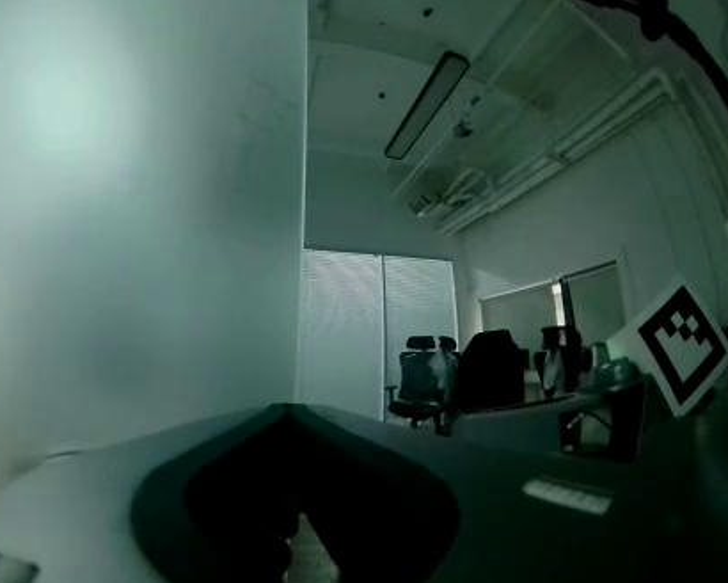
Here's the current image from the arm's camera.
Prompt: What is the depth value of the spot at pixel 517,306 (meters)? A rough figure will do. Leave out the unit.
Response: 3.32

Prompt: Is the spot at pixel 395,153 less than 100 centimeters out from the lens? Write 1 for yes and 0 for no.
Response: 0

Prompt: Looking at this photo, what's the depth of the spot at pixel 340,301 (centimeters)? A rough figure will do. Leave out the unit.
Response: 325

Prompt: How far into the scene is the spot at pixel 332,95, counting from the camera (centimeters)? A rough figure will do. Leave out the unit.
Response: 246

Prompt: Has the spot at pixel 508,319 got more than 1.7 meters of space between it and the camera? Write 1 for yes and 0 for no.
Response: 1

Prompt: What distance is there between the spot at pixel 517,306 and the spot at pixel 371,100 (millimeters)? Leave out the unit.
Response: 2948

